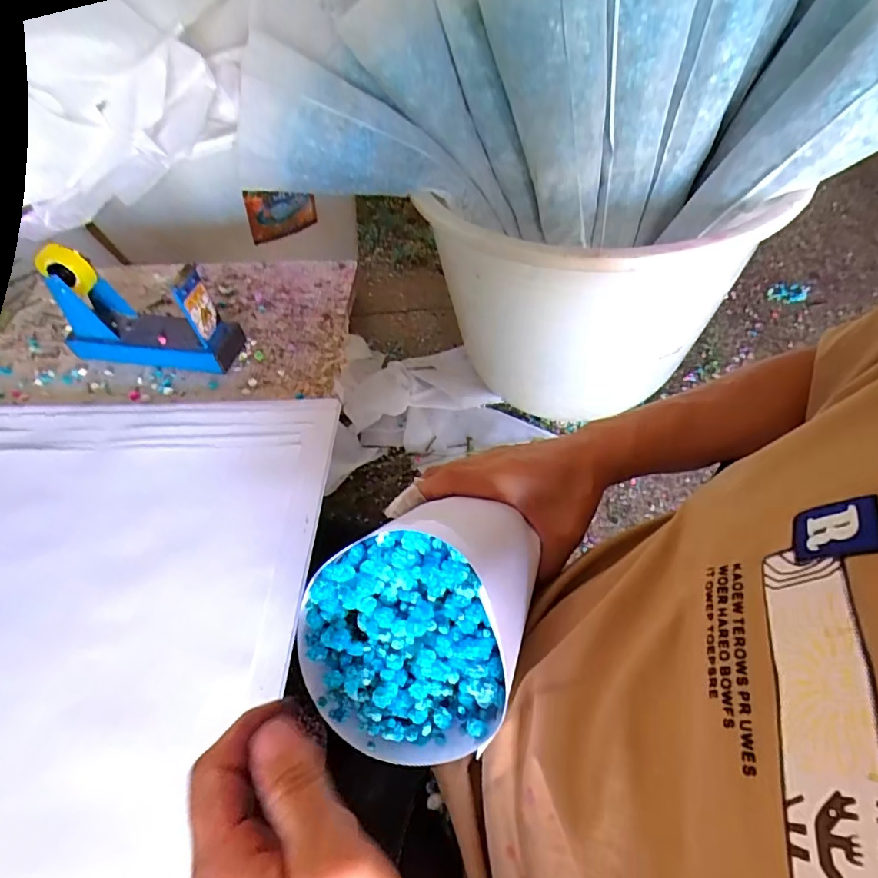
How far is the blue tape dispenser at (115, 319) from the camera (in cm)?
60.7
